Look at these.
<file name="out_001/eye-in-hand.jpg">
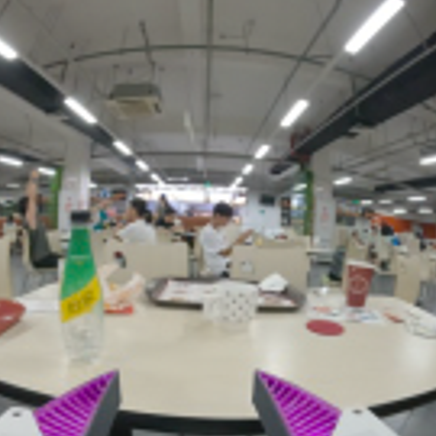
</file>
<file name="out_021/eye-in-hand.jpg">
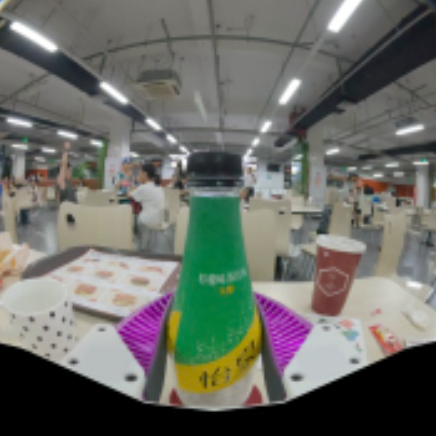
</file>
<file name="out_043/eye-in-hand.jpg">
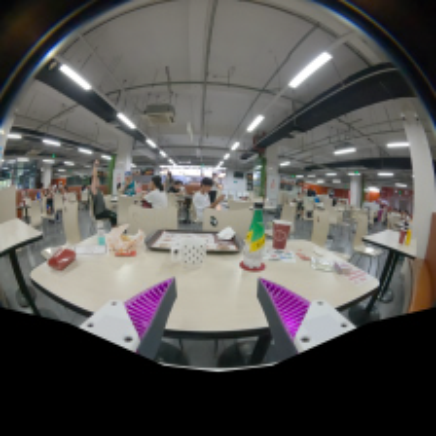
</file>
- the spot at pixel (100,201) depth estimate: 2.378 m.
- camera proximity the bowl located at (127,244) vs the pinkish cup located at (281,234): The bowl.
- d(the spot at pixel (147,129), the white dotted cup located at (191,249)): 6.873 m.
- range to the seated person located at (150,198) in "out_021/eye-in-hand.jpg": 2.482 m.
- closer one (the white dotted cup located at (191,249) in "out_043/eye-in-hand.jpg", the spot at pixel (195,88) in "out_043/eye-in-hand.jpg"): The white dotted cup located at (191,249) in "out_043/eye-in-hand.jpg".
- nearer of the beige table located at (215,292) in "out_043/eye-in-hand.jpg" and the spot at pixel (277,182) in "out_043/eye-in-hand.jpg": The beige table located at (215,292) in "out_043/eye-in-hand.jpg".
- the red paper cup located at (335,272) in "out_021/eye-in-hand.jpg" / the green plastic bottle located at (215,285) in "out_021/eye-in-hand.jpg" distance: 0.283 m.
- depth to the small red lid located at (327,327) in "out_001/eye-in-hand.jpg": 0.530 m.
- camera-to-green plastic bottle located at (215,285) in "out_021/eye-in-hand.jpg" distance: 0.091 m.
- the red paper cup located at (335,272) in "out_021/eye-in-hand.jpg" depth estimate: 0.298 m.
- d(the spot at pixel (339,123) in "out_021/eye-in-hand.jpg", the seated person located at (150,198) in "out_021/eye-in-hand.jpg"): 5.869 m.
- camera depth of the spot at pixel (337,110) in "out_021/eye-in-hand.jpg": 4.157 m.
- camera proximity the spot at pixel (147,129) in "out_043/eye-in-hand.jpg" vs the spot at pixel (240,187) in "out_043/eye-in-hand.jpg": The spot at pixel (147,129) in "out_043/eye-in-hand.jpg".
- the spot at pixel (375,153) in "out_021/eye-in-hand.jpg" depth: 5.975 m.
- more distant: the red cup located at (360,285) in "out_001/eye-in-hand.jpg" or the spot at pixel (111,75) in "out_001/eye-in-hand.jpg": The spot at pixel (111,75) in "out_001/eye-in-hand.jpg".
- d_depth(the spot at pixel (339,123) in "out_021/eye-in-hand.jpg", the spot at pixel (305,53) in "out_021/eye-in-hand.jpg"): 2.543 m.
